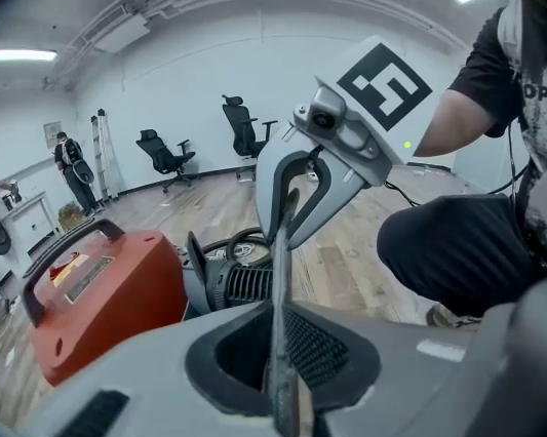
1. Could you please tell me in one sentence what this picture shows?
A wide-angle view from a grey gripper shows a room with a wooden floor, where a red machine with a black handle sits nearby and a person is close by on the right.
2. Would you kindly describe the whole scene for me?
The view is from a gripper in a white-walled room with a wood-look floor, with a red machine with a black handle on the left and a grey device bearing a black-and-white square marker in the middle. A person in dark clothing is close by on the right, and another person stands in the background on the left. Two black office chairs and a ladder are near the far wall.
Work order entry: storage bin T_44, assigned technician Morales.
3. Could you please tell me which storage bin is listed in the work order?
Storage bin T_44.
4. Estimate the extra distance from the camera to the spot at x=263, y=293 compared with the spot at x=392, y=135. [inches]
1.7 inches
